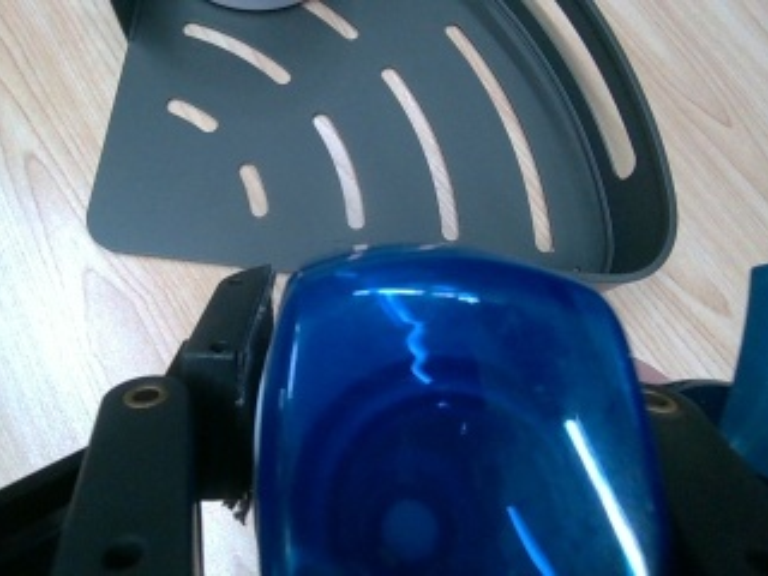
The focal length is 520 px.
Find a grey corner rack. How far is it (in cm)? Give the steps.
Pixel: (313, 135)
Edge pixels: (112, 123), (661, 144)
Span in pixels = sqrt((661 - 112)^2 + (144 - 123)^2) = 549 px
Physical span: about 22.1 cm
Depth = focal length * physical span / span in pixels = 520 * 22.1 / 549 = 20.9 cm
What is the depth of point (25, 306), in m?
0.206
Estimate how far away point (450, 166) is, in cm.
23.0
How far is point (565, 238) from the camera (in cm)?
22.4
